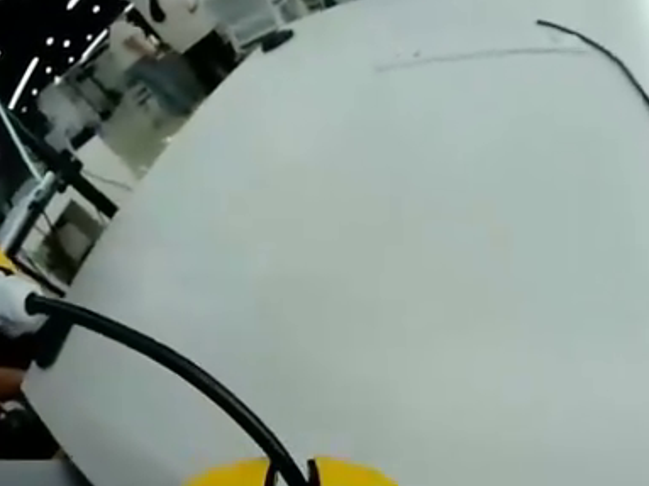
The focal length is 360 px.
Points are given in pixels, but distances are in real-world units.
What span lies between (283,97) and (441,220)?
1.295ft

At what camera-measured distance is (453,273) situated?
21.8 cm

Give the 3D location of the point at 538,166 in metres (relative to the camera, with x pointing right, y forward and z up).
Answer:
(0.167, 0.240, 0.063)

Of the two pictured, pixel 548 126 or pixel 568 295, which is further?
pixel 548 126

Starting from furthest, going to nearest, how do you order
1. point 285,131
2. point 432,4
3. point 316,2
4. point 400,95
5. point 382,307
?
point 316,2, point 432,4, point 285,131, point 400,95, point 382,307

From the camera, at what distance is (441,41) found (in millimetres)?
455

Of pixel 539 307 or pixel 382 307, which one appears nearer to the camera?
pixel 539 307

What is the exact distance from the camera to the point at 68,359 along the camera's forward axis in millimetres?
353

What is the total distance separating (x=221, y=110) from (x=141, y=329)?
0.489 m

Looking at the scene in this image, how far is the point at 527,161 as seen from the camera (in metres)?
0.248

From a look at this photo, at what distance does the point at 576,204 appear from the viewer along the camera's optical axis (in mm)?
205

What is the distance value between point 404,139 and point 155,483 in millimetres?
364

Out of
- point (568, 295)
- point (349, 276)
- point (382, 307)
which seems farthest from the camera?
point (349, 276)

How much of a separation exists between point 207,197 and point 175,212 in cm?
6.0

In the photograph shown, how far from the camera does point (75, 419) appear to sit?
27.8 cm

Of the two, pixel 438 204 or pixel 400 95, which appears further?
pixel 400 95

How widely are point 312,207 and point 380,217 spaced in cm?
7.2

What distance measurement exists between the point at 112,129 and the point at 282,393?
5460mm

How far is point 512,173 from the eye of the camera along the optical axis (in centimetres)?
24.7

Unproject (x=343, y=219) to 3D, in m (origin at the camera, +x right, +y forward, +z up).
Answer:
(0.015, 0.294, 0.020)

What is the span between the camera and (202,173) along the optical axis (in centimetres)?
49.2

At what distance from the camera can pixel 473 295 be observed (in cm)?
20.2

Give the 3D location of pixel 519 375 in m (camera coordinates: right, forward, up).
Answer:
(0.105, 0.160, -0.065)
